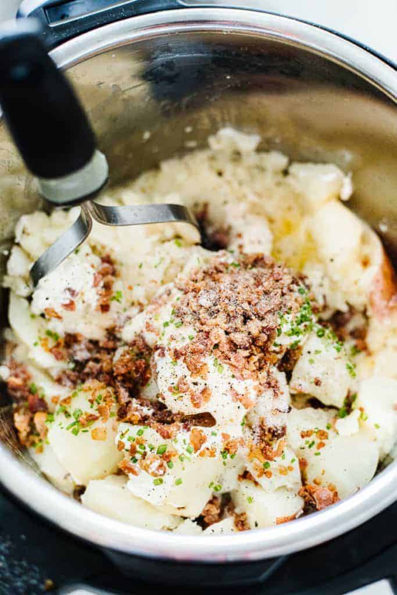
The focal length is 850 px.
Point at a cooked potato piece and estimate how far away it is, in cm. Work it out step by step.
Location: (174, 477)
Edge pixels: (119, 436), (209, 497)
Span in the image = √((209 − 119)² + (497 − 436)²) = 109 px
True span ≈ 5.1 cm
Distance = focal length × true span ÷ span in the image = 850 × 5.1 ÷ 109 = 39.8 cm
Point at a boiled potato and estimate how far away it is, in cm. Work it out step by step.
Location: (124, 505)
Edge pixels: (88, 487), (175, 526)
Span in the image = √((175 − 88)² + (526 − 487)²) = 95 px
True span ≈ 4.4 cm
Distance = focal length × true span ÷ span in the image = 850 × 4.4 ÷ 95 = 39.4 cm
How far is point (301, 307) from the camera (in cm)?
42.0
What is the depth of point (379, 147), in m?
0.435
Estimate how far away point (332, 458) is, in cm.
40.2
